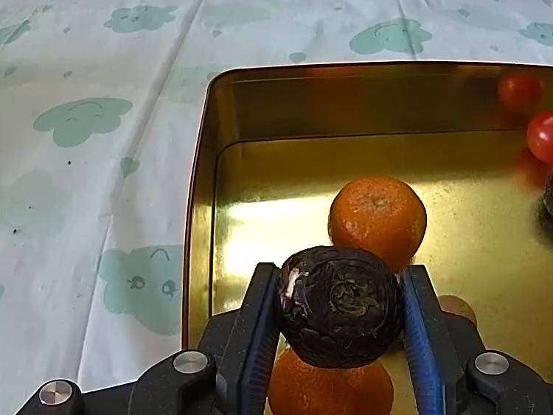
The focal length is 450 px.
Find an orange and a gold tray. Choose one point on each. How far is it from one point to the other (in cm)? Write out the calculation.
Orange: at (379, 217), depth ≈ 17.9 cm
Gold tray: at (284, 136), depth ≈ 24.1 cm
Difference across the image ≈ 5.7 cm
Depth difference = 24.1 - 17.9 = 6.2 cm
Distance = √(difference across the image² + depth difference²) = √(5.7² + 6.2²) = 8.4 cm
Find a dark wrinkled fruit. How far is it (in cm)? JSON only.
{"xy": [338, 309], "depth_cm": 10.1}
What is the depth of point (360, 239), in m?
0.178
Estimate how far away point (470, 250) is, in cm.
20.5
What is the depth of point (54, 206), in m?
0.204
